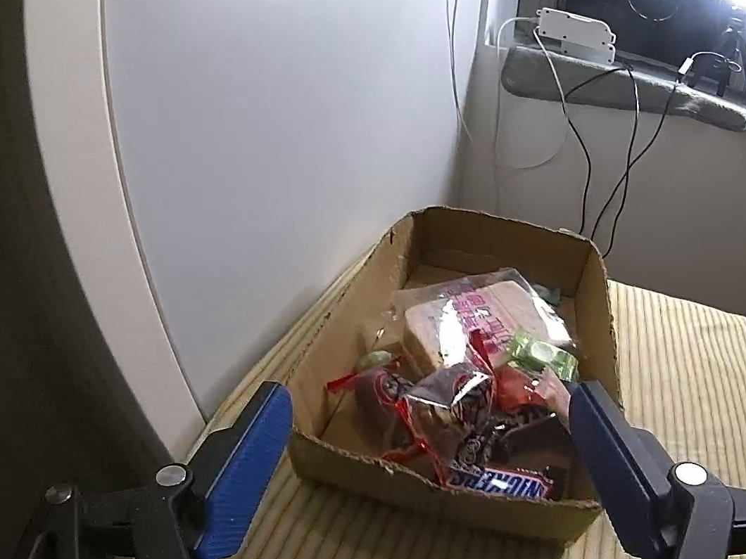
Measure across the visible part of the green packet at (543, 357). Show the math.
True size: about 4.9 cm
Edge pixels: (510, 339), (576, 376)
Size in the image = sqrt((576 - 510)^2 + (376 - 339)^2) = 76 px
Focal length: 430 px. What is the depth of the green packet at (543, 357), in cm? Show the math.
Depth = focal length * true size / size in the image = 430 * 4.9 / 76 = 27.7 cm
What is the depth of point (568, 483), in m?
0.218
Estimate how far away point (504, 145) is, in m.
0.701
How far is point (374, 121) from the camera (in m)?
0.391
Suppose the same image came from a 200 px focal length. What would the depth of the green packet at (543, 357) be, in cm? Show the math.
Depth = focal length * true size / size in the image = 200 * 4.9 / 76 = 12.9 cm
